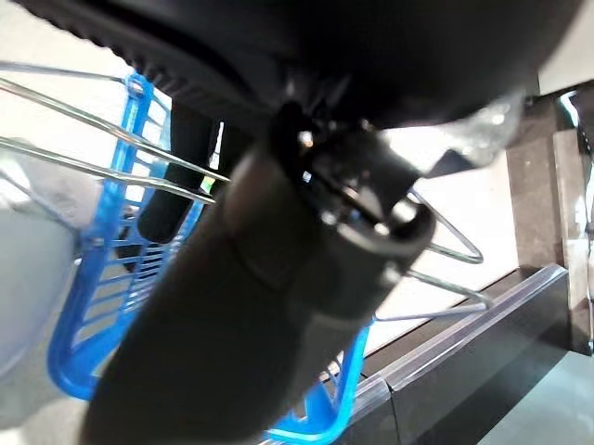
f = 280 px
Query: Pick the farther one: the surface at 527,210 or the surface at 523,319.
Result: The surface at 527,210
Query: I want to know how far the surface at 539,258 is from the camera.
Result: 1005 mm
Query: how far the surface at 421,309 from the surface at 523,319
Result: 301 mm
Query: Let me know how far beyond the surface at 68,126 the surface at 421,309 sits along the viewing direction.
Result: 342 mm
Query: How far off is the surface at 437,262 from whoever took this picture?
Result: 857 mm
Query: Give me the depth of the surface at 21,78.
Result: 447 mm
